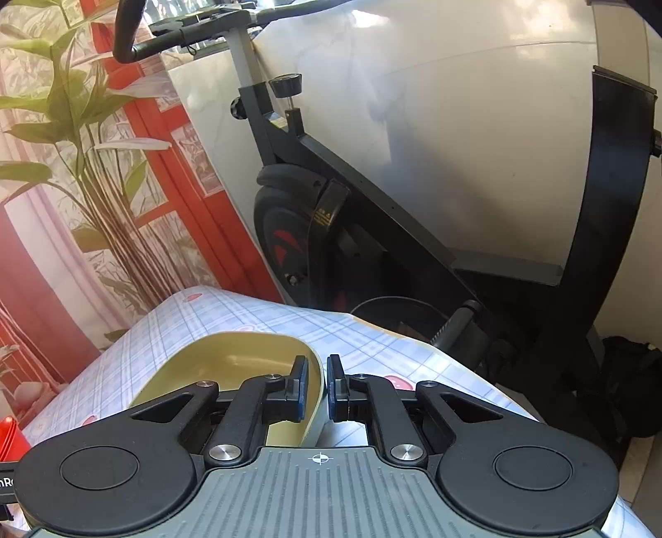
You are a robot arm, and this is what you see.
Of the point at (357, 371) and the point at (417, 516), which sits deeper in the scene?
(A) the point at (417, 516)
(B) the point at (357, 371)
(B)
Where along the depth axis is the point at (111, 176), counting from the camera?
(A) 62.6 cm
(B) 42.7 cm
(C) 19.9 cm
(D) 29.1 cm
(B)
Find the depth of the point at (195, 135).
(A) 83.1 cm
(B) 49.7 cm
(B)
What is the depth value of the point at (403, 420)?
(A) 4.2 cm
(B) 6.8 cm
(C) 10.9 cm
(D) 2.6 cm
(B)
does the point at (473, 82) sit closer to the lens than the point at (111, 438) does
(A) Yes
(B) No
(B)
